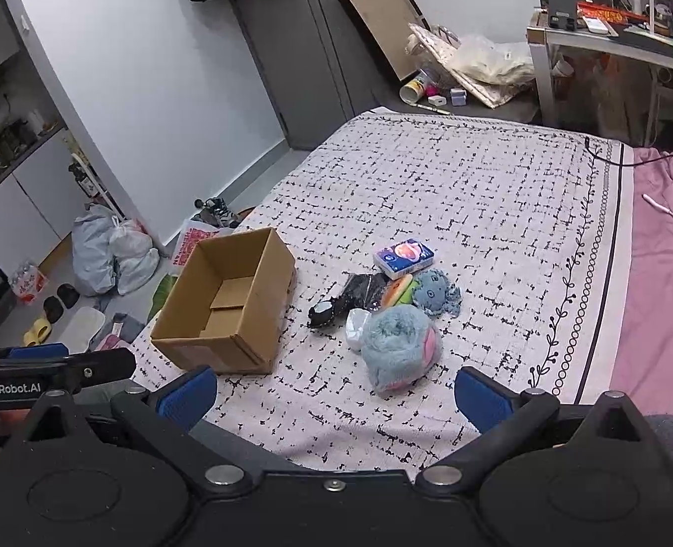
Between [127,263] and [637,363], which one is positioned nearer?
[637,363]

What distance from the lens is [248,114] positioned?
1694mm

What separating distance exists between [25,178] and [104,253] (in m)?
1.141

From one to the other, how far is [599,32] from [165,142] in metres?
1.554

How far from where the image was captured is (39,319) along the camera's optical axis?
1509mm

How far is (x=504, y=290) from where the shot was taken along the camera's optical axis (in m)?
0.438

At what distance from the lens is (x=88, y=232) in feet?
4.621

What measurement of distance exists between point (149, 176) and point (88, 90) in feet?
1.543

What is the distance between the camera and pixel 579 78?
0.757 meters

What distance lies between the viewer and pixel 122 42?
1.076 m

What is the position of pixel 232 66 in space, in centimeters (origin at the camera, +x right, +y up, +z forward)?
(-49.4, 98.7, 152.8)

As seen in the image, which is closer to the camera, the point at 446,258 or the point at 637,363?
the point at 637,363

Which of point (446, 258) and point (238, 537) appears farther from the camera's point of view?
point (446, 258)

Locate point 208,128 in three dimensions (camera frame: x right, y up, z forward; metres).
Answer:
(-0.588, 0.667, 1.543)

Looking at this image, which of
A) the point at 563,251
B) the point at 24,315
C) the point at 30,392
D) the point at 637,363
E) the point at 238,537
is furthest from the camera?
the point at 24,315

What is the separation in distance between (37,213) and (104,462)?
2670 millimetres

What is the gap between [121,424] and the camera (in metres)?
0.072

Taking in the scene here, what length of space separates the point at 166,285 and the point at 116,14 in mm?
1161

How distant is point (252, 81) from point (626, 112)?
63.62 inches

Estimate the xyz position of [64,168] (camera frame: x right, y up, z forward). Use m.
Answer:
(-1.804, 0.708, 1.914)

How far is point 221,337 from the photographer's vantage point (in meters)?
0.412

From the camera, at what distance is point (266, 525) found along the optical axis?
4.4cm

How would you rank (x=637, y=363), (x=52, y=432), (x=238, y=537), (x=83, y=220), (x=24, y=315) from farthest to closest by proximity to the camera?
1. (x=24, y=315)
2. (x=83, y=220)
3. (x=637, y=363)
4. (x=52, y=432)
5. (x=238, y=537)
